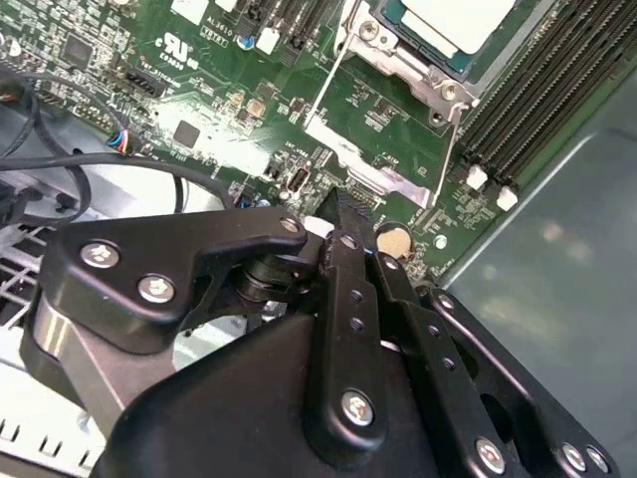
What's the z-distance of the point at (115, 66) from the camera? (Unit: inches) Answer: 7.2
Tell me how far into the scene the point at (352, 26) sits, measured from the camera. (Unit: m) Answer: 0.173
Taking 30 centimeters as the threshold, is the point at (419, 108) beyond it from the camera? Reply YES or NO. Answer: NO.
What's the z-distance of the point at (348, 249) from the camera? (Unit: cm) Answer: 13.1
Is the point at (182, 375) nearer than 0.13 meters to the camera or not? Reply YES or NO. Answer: YES.
